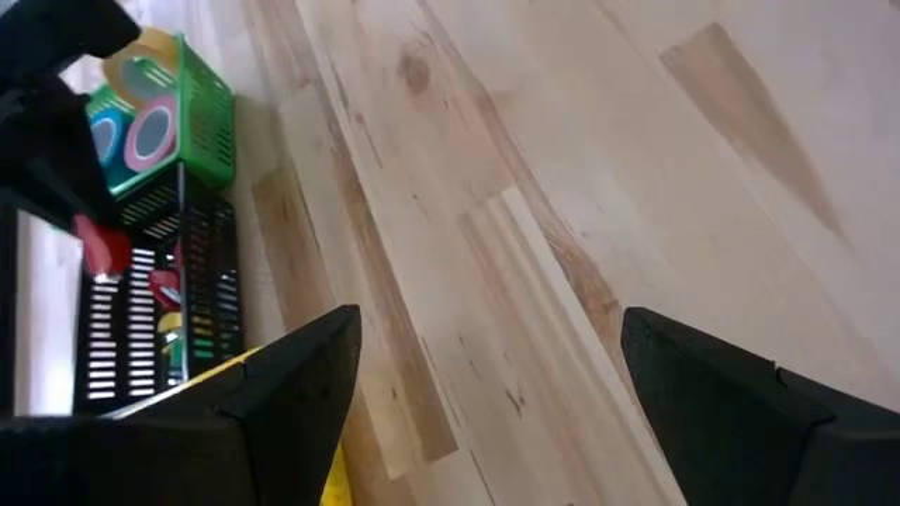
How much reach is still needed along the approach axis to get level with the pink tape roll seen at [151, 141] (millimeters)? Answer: About 237 mm.
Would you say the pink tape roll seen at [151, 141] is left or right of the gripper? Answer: The answer is left.
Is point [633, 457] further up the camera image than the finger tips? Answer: No.
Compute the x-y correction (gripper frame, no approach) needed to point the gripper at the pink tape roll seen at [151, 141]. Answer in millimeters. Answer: Go 229 mm left and 23 mm up.
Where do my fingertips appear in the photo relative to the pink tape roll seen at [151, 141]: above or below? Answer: In the photo, the fingertips are below the pink tape roll seen at [151, 141].
